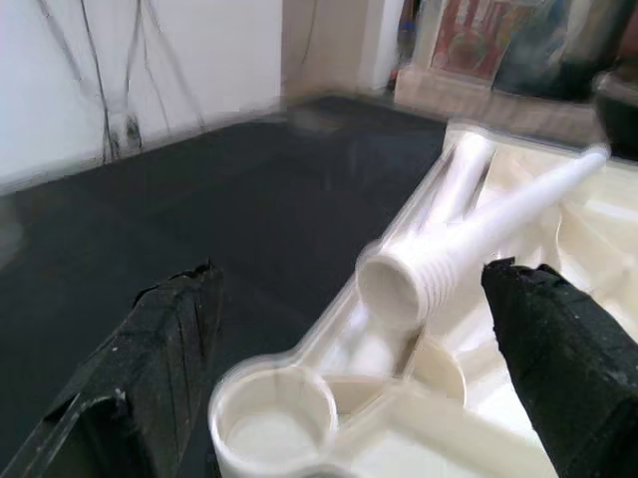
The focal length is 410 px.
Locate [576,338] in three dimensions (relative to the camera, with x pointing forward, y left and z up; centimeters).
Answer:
(6.8, -4.3, -1.7)

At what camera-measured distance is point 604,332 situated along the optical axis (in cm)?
6.8

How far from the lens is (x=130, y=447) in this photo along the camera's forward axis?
6.1cm

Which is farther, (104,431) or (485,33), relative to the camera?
(485,33)

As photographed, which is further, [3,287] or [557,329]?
[3,287]

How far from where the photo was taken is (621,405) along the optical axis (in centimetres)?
6.0

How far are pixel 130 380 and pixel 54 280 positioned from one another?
0.992 ft

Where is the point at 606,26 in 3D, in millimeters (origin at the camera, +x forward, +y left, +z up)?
(838, -597, 435)

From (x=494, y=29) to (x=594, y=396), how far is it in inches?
41.05

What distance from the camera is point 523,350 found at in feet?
0.274

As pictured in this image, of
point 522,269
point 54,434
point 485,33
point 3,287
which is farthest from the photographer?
point 485,33

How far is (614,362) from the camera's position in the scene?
62 mm

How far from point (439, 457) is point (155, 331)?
0.472 ft

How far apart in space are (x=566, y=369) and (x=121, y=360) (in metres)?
0.075

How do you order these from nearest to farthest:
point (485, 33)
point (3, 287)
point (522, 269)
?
point (522, 269) < point (3, 287) < point (485, 33)

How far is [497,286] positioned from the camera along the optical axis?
9.8cm

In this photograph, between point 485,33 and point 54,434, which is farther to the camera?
point 485,33

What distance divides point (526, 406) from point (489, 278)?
0.031 meters

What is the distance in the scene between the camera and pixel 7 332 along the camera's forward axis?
25.8 centimetres

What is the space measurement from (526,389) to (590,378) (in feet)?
0.059

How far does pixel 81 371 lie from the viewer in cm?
6.3

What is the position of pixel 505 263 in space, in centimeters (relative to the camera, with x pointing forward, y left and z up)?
(10.1, -4.7, -0.7)

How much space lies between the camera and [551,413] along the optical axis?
73mm
